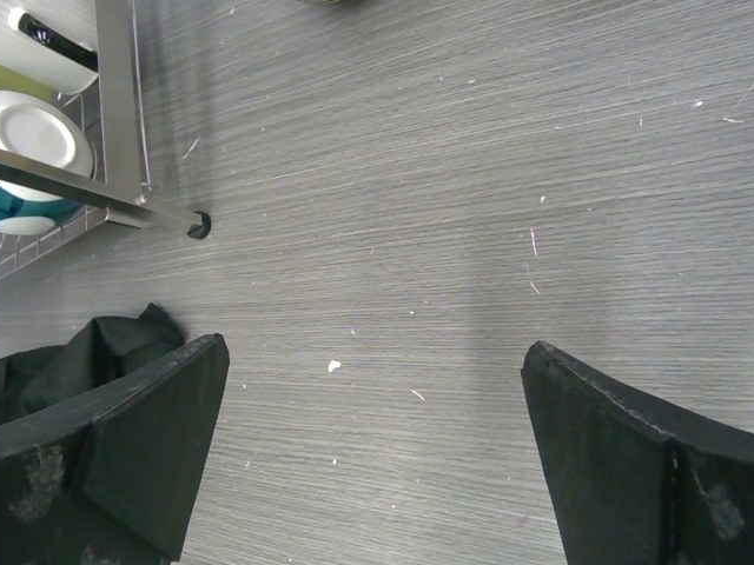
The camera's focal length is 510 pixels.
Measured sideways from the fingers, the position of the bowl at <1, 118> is 27.4 cm left.
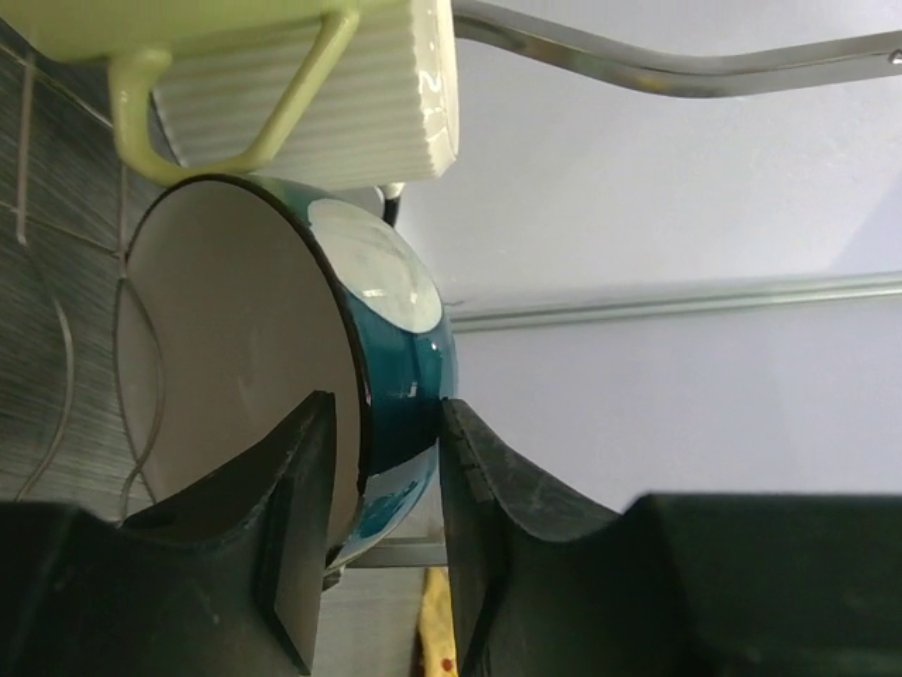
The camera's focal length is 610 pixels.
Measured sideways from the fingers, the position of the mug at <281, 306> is 2.5 cm left.
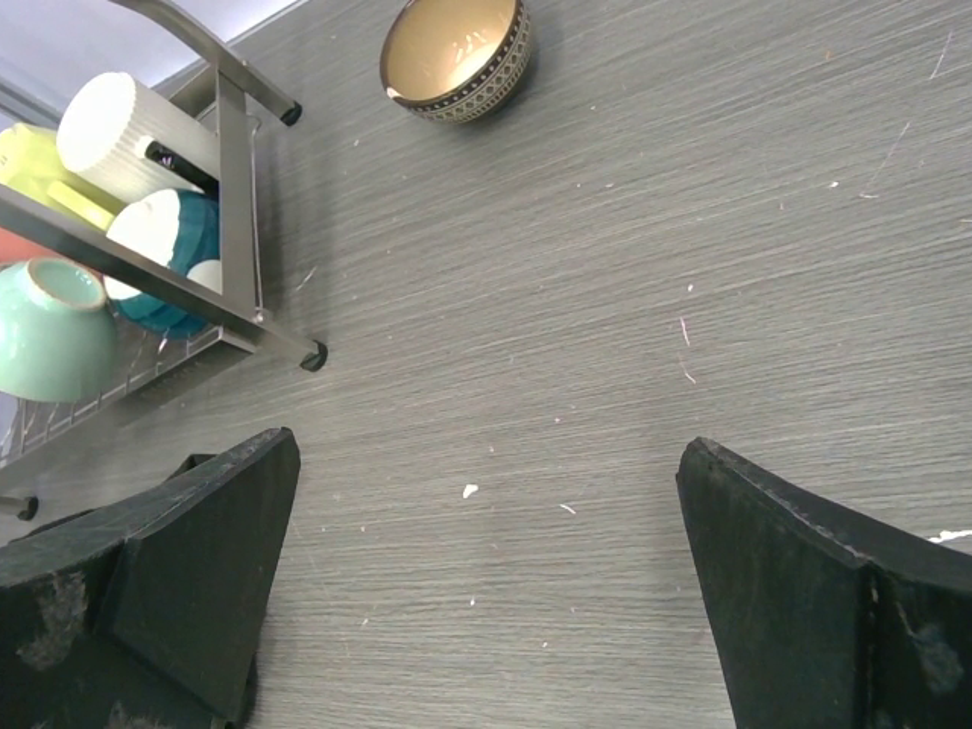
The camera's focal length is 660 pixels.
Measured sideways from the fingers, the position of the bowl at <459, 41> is 2.1 cm left.
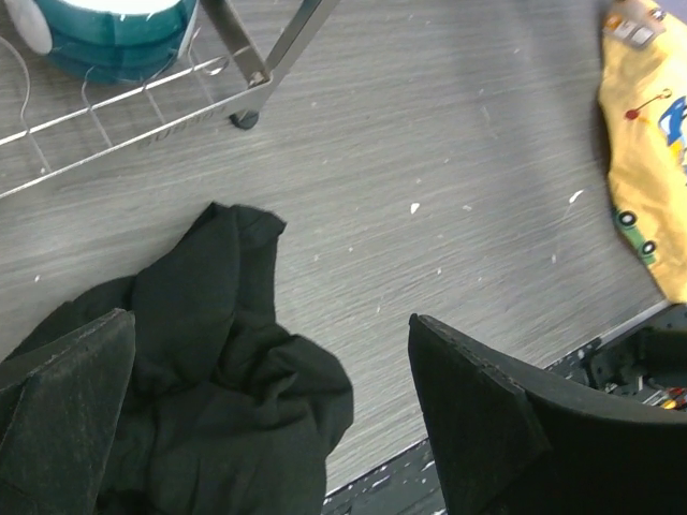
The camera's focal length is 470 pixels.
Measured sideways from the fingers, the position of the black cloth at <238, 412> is 1.8 cm left.
